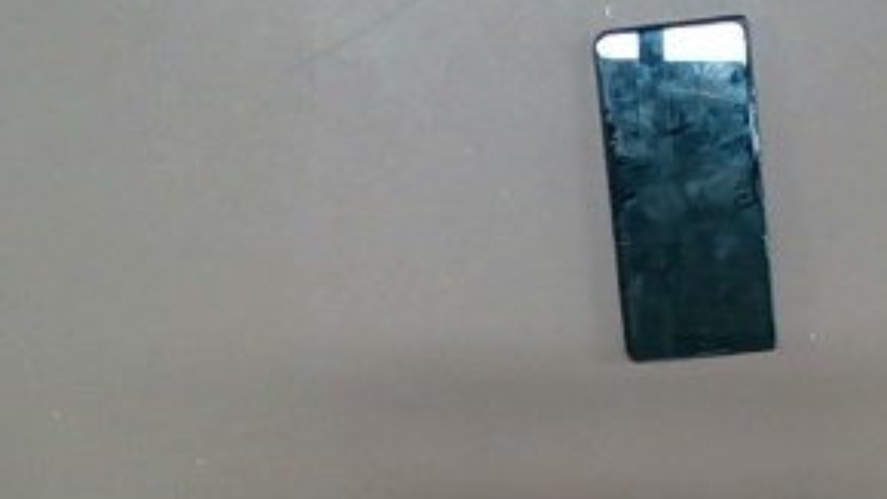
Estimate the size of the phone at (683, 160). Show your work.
True span ≈ 15.7 cm
Edge pixels: (668, 22), (705, 357)
Span in the image = √((705 - 668)² + (357 - 22)²) = 337 px
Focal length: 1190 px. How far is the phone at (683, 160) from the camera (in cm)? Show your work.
Distance from the camera = focal length · true span / span in the image = 1190 · 15.7 / 337 = 55.4 cm
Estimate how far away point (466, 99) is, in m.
0.557
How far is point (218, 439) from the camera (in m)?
0.581
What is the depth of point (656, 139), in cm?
55.2
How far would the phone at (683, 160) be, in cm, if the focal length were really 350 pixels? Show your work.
Distance from the camera = focal length · true span / span in the image = 350 · 15.7 / 337 = 16.3 cm
